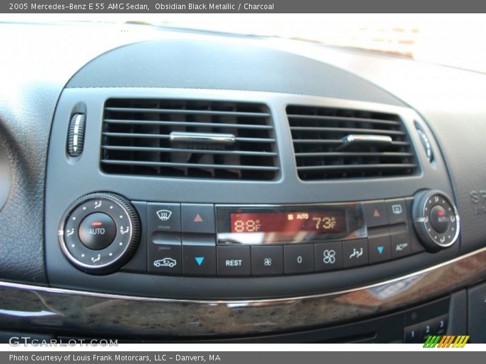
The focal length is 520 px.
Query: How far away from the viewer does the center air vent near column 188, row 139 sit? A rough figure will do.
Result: 33 cm
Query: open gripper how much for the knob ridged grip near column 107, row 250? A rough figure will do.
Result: 5 cm
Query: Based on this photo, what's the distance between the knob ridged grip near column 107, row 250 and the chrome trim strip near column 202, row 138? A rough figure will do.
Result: 9 cm
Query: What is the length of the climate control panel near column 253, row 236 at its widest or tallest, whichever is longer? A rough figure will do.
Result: 25 cm
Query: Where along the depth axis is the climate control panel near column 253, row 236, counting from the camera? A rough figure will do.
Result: 32 cm
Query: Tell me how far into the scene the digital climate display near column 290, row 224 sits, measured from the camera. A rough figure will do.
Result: 33 cm
